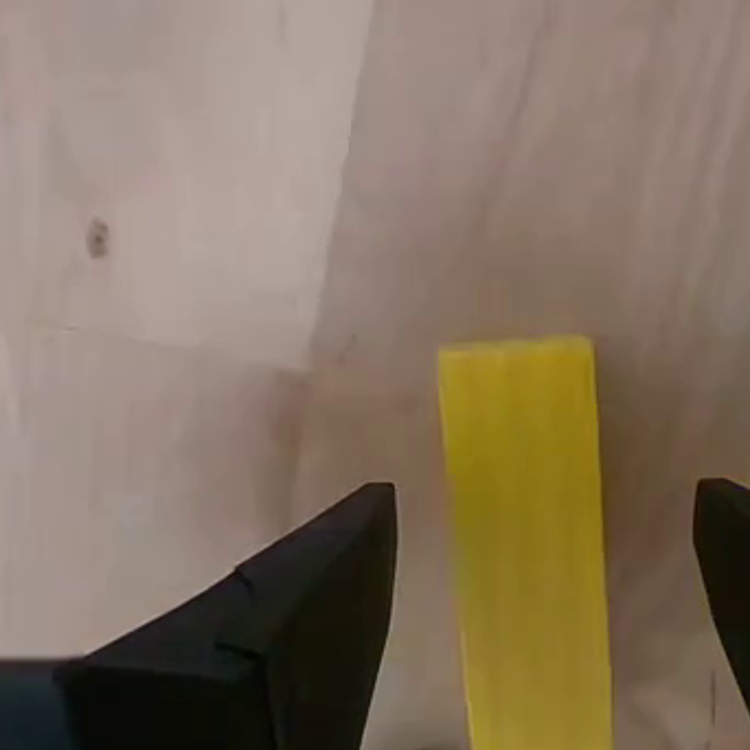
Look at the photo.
Prompt: Checking: how far is the yellow block located at column 527, row 551 from my camera right now?
Response: 4.2 inches

Prompt: What's the left-right and up-down distance between where the gripper is pointing and the yellow block located at column 527, row 551?
Response: Left: 0.1 inches, down: 0.1 inches

